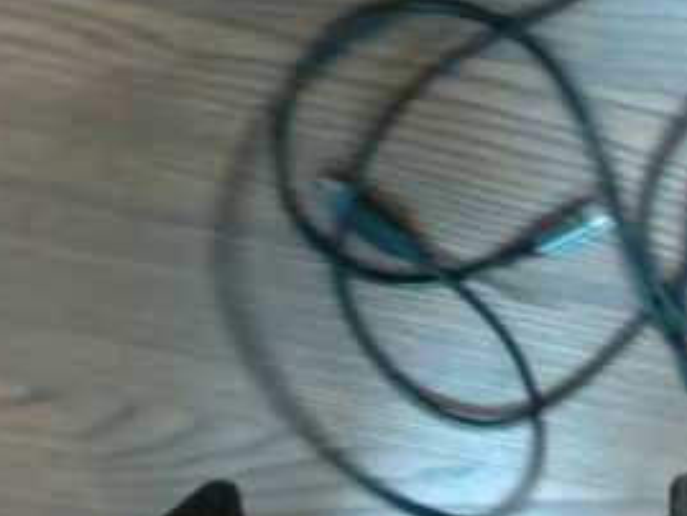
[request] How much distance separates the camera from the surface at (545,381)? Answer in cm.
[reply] Close to 32.3 cm.
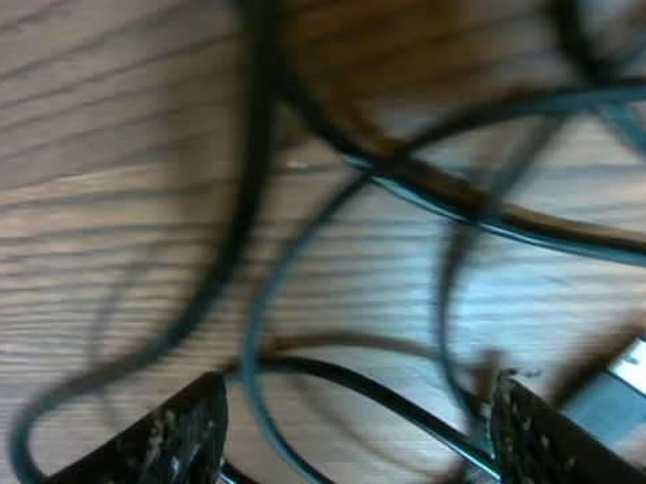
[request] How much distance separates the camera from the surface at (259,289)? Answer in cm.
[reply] Close to 12.1 cm.
